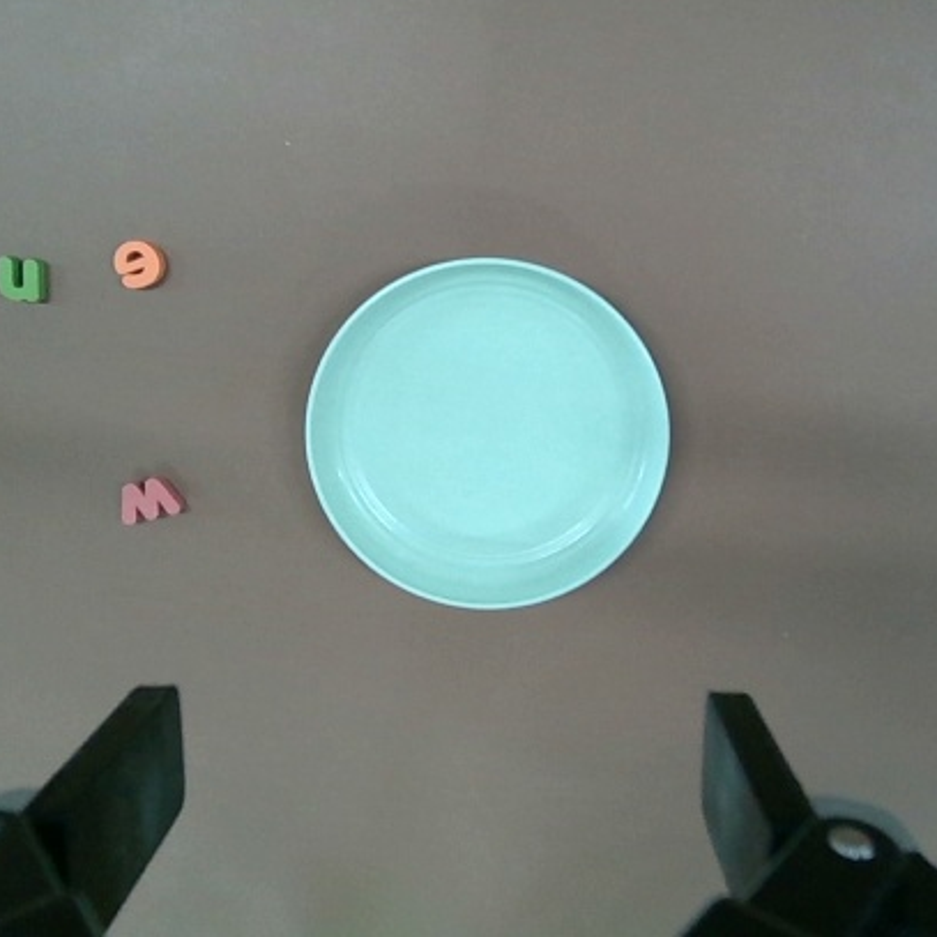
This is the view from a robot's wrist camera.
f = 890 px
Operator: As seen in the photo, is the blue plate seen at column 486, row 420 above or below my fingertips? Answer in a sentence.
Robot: In the photo, the blue plate seen at column 486, row 420 is above the fingertips.
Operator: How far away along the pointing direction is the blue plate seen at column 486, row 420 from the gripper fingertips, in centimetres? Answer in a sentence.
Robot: The forward offset of the blue plate seen at column 486, row 420 from the gripper's fingertips along the gripper's axis is 34.3 centimetres.
